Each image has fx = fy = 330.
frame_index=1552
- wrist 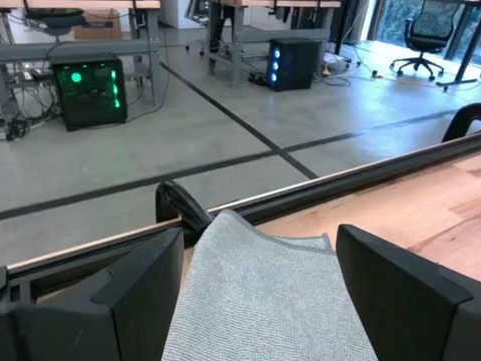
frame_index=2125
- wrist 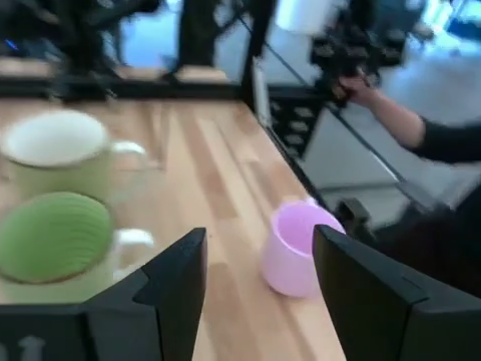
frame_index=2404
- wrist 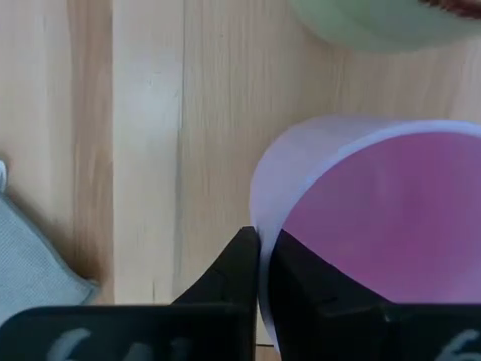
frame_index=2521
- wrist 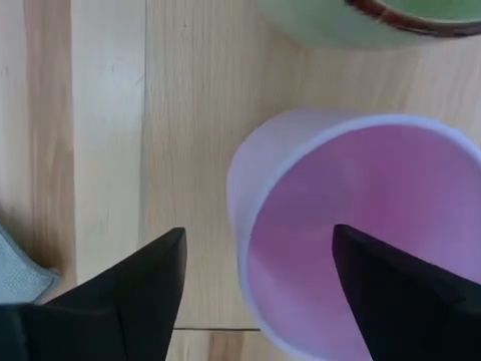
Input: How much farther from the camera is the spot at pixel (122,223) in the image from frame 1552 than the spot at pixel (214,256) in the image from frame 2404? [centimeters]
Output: 130.7 cm
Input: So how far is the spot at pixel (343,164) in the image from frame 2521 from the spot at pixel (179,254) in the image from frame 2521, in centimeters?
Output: about 12.8 cm
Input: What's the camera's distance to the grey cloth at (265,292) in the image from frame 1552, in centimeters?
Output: about 25.2 cm
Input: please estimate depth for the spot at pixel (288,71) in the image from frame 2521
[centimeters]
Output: about 21.7 cm
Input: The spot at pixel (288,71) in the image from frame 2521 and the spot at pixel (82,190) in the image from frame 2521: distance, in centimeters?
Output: about 16.2 cm
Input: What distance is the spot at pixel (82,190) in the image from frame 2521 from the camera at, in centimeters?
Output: about 22.0 cm
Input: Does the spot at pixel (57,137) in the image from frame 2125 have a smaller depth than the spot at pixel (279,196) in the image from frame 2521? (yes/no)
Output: no
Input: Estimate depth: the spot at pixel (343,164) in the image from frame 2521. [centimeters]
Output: about 19.0 cm
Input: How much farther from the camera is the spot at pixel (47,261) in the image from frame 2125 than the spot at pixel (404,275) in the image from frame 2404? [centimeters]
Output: 10.3 cm
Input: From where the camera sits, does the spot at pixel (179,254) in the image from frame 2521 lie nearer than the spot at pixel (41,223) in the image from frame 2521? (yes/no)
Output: yes
